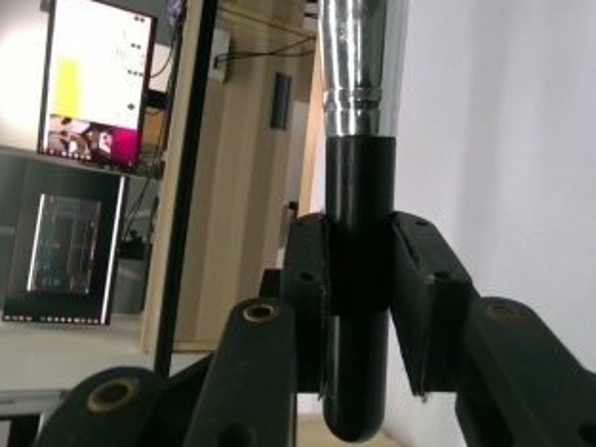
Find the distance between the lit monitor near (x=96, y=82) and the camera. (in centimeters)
167.8 centimeters.

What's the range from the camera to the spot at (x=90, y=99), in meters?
1.685 meters.

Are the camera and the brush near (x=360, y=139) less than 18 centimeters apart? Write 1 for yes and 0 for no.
1

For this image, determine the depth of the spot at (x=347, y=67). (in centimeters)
8.8 centimeters.

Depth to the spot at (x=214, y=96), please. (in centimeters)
147.7 centimeters.

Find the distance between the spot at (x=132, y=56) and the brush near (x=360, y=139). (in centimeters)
185.8 centimeters.

